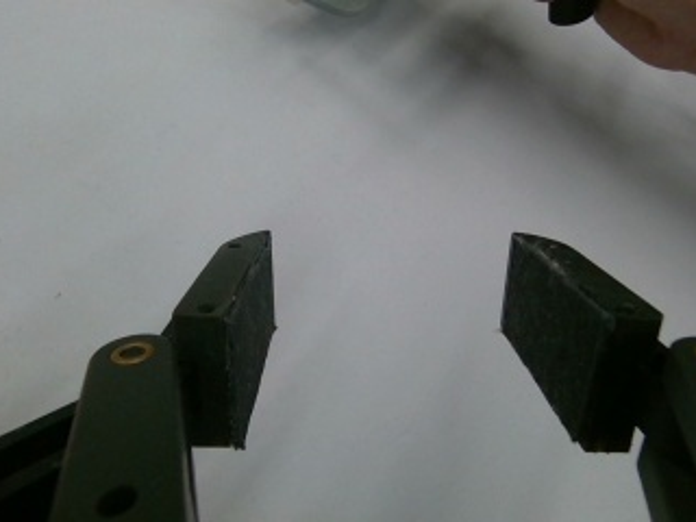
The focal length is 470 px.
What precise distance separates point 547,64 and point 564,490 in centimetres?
26.2

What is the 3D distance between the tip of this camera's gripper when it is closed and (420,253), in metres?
0.11

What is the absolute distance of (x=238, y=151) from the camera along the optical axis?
0.21m

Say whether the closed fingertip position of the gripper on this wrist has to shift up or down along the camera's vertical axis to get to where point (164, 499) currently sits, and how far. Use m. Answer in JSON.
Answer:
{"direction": "down", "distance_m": 0.021}

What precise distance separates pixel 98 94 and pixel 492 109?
0.683 feet

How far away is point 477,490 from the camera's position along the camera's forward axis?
0.18 metres

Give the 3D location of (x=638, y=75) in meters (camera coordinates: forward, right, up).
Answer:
(0.347, 0.214, 0.137)

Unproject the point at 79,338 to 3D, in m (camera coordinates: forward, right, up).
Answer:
(0.159, -0.091, -0.026)

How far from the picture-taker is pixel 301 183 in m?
0.21

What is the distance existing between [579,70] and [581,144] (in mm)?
72

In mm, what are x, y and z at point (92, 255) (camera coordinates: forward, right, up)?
(172, -94, 2)

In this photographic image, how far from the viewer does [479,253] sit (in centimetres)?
22.8

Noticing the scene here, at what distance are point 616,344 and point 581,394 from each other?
1.1 cm

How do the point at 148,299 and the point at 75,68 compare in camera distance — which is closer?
the point at 148,299

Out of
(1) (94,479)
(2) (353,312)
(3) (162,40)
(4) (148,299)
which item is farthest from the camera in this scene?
(3) (162,40)

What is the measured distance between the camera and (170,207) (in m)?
0.19

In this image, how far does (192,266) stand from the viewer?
182 millimetres

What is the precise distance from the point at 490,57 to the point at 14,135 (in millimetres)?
264

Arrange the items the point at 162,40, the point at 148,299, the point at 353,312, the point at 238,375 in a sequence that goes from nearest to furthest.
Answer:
the point at 238,375 < the point at 148,299 < the point at 353,312 < the point at 162,40

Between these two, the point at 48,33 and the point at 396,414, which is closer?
the point at 396,414

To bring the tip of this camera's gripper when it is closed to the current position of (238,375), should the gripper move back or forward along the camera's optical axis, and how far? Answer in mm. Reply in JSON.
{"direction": "back", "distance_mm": 35}

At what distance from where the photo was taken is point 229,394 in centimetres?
7.3

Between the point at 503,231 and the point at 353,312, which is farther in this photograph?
the point at 503,231

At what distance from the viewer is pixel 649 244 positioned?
269 mm

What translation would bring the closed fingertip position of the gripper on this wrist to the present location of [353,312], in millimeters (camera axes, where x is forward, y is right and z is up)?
(83, -7, -19)

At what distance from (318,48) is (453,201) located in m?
0.11

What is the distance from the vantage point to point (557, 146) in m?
0.28
